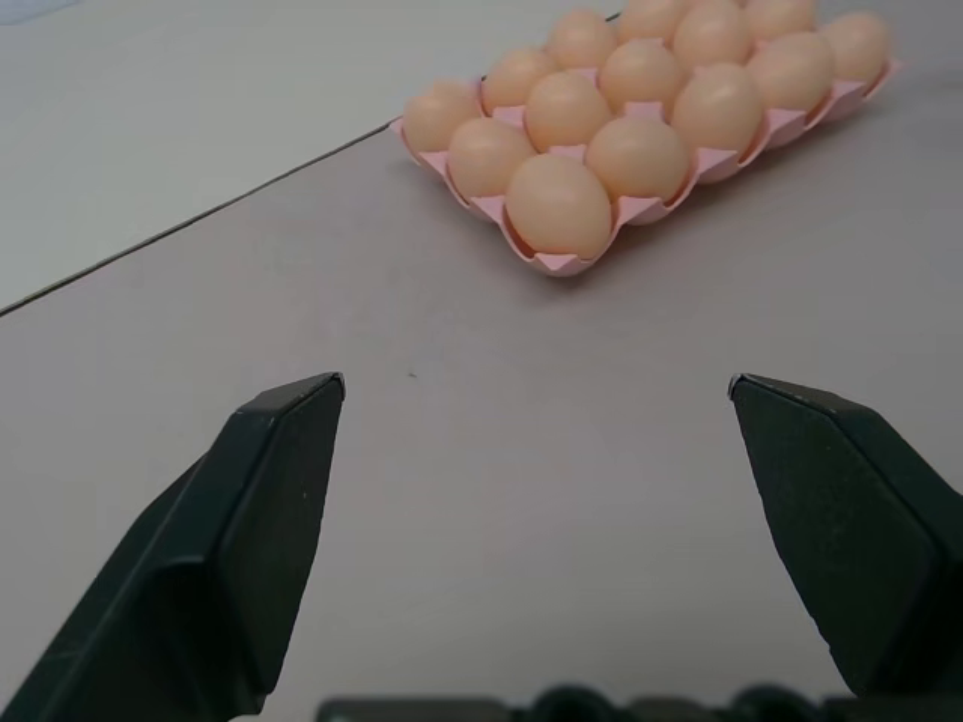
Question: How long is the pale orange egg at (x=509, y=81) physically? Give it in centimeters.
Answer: Looks like 3.8 cm.

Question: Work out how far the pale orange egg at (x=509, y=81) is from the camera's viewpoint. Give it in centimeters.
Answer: Around 27.4 cm.

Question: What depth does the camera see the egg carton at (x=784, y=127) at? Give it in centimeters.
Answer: 26.1 cm, roughly.

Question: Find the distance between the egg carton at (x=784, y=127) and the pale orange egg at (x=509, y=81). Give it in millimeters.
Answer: Somewhere around 126 mm.

